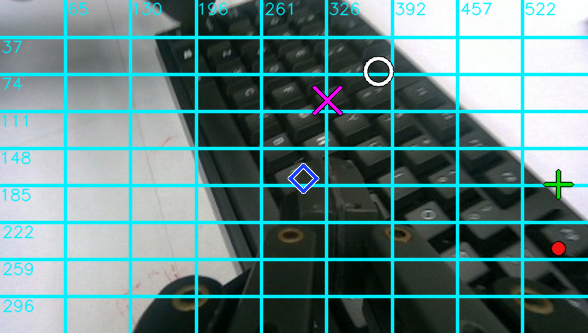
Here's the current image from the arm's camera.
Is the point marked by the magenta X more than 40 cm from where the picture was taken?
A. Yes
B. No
B. No
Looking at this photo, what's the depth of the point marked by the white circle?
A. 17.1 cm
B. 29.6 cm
A. 17.1 cm
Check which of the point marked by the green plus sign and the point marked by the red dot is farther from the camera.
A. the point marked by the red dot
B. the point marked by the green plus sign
B. the point marked by the green plus sign
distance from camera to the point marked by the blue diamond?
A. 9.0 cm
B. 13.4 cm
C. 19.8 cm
A. 9.0 cm
